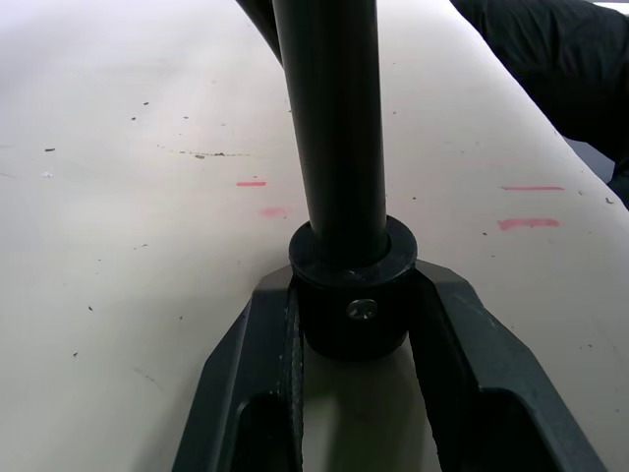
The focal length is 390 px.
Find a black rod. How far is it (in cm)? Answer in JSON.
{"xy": [328, 36], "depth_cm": 5.8}
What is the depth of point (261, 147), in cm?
15.9
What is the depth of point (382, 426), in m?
0.084
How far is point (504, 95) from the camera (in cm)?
19.3
